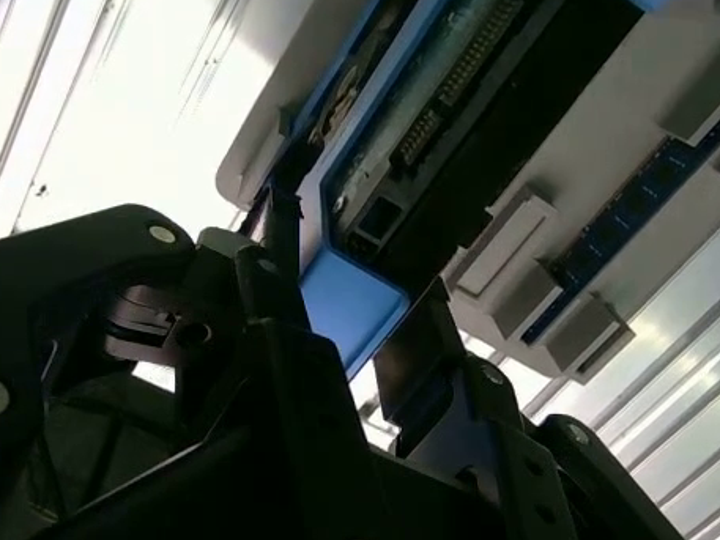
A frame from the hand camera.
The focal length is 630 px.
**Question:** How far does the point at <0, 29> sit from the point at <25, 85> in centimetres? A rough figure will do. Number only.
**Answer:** 2

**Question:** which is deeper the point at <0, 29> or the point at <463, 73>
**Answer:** point at <0, 29>

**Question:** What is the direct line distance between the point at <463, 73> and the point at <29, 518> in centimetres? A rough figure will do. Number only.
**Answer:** 10

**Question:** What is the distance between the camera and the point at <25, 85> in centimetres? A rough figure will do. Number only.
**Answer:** 25

